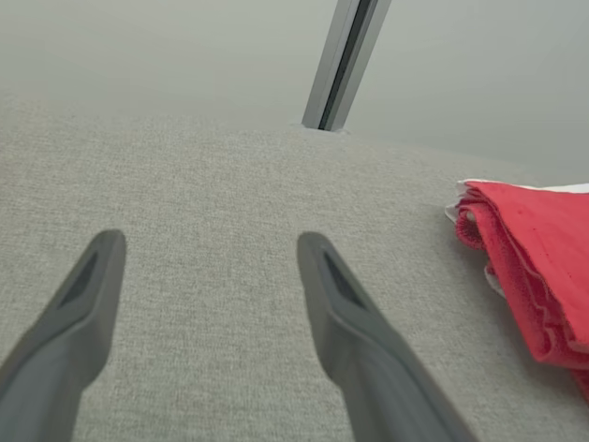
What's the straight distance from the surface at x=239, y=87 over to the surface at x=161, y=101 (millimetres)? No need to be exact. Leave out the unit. 116
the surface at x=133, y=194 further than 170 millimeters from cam yep
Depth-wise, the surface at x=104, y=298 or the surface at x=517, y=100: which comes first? surface at x=104, y=298
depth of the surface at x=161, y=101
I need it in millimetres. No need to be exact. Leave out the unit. 652
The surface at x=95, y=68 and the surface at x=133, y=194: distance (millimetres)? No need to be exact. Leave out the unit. 453
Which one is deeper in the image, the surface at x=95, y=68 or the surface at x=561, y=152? surface at x=561, y=152
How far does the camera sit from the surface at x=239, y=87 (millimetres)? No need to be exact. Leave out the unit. 666
